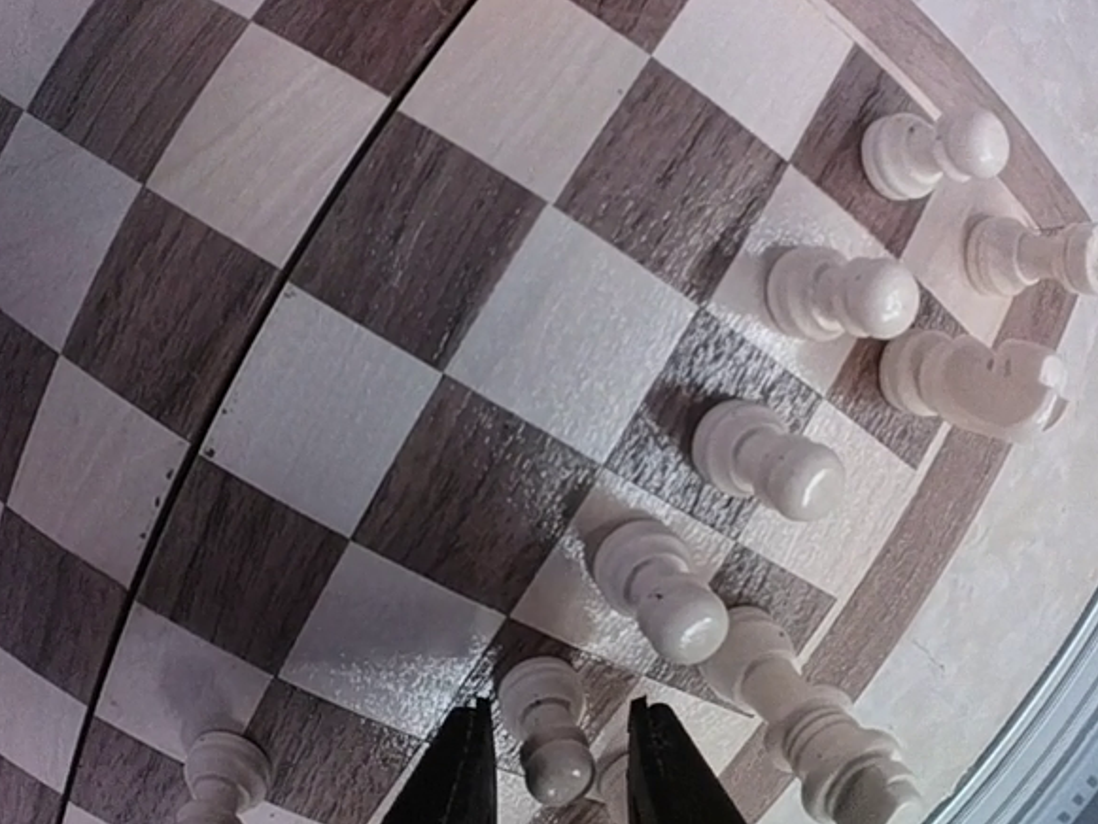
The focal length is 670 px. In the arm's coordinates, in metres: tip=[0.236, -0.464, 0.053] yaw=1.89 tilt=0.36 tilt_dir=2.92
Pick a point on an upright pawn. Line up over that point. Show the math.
Upright pawn: at (556, 721)
Spot straight below the gripper: (560, 732)
Error right in the picture ~ 0.001 m
Error up in the picture ~ -0.001 m
Picture right, in the arm's axes = (cos(yaw), sin(yaw)) = (cos(1.89), sin(1.89)) = (-0.314, 0.949)
Picture up, in the arm's axes = (-sin(yaw), cos(yaw)) = (-0.949, -0.314)
Move = error right * picture right + error up * picture up = 0.001 * (-0.314, 0.949) + (-0.001) * (-0.949, -0.314) = (0.001, 0.001) m
New position = tip + move = (0.236, -0.464) + (0.001, 0.001) = (0.237, -0.463) m
Length of the move = sqrt(0.001**2 + 0.001**2) = 0.001 m
Lined up before the move (within 0.02 m)? 0.001 < 0.02, so yes
